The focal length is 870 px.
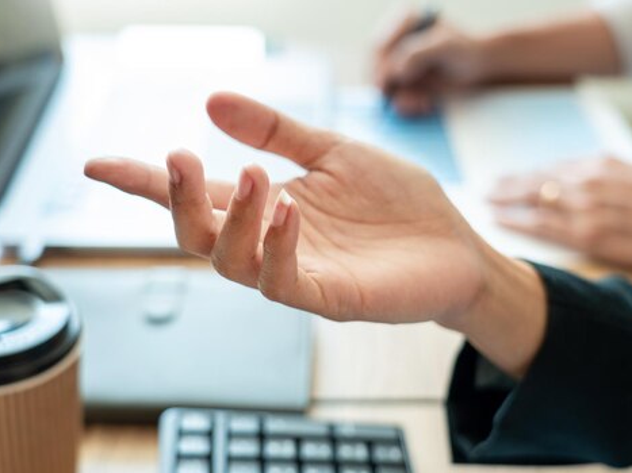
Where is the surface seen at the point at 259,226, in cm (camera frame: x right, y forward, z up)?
(-2, 35, 0)

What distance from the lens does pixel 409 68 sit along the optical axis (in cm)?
98

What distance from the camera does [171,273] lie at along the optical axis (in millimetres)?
670

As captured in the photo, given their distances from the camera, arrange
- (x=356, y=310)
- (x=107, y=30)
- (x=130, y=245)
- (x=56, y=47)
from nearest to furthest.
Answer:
(x=356, y=310) < (x=130, y=245) < (x=56, y=47) < (x=107, y=30)

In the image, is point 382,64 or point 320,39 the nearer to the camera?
point 382,64

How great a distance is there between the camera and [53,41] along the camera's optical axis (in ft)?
3.03

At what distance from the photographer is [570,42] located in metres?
1.03

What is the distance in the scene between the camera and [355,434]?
1.71ft

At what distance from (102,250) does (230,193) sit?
0.32 meters

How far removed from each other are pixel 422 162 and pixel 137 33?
1.37ft

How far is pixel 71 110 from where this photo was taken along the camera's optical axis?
86 centimetres

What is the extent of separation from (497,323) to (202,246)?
21cm

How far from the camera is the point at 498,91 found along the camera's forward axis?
3.38ft

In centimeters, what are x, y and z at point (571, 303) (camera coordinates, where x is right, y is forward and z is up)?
(15, 52, -4)

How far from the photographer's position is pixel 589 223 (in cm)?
75

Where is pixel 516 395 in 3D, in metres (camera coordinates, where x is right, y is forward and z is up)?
(0.12, 0.51, -0.09)

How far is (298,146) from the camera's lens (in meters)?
0.47

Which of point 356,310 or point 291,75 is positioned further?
point 291,75

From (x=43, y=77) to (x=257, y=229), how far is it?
2.00 ft

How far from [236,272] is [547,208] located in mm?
475

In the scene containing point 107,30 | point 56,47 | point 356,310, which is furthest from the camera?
point 107,30

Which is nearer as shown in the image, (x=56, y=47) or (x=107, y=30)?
(x=56, y=47)

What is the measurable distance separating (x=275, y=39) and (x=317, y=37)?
496 millimetres
